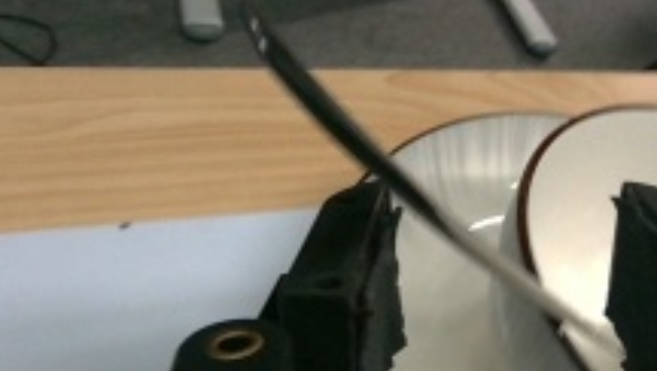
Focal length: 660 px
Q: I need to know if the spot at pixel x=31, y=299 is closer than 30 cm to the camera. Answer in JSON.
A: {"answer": true}
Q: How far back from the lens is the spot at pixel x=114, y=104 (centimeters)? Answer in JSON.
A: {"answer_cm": 27.1}
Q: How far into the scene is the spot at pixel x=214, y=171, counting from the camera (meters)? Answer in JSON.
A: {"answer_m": 0.255}
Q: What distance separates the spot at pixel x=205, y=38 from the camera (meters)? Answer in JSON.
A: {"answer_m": 1.306}
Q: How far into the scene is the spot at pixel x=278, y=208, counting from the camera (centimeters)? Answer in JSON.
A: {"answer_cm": 24.8}
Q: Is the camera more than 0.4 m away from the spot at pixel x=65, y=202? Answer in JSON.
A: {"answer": false}
